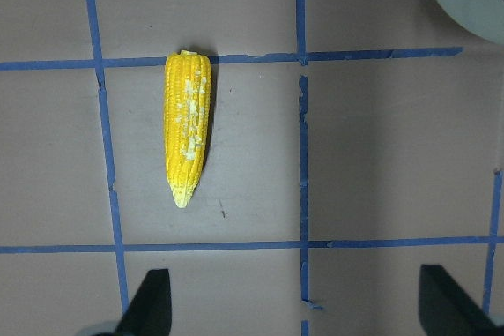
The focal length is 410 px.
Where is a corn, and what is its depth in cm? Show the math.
Pixel: (188, 69)
Edge pixels: (183, 207), (188, 52)
Size in the image = √((188 - 183)² + (207 - 52)²) = 155 px
Actual size ≈ 17.5 cm
Depth = focal length · actual size / size in the image = 410 · 17.5 / 155 = 46.3 cm
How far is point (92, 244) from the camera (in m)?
0.524
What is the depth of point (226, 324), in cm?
55.0
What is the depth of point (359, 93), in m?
0.478
